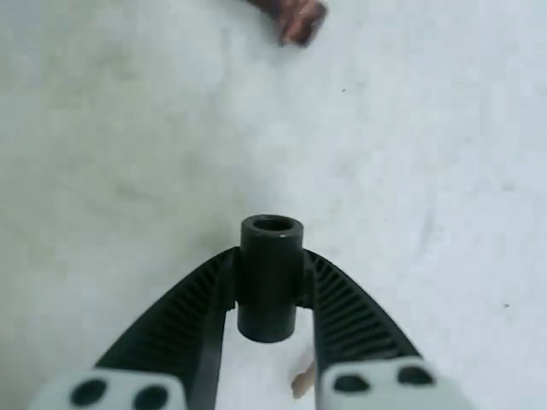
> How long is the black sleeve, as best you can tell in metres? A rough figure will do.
0.04
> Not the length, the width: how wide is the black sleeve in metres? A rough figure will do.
0.02
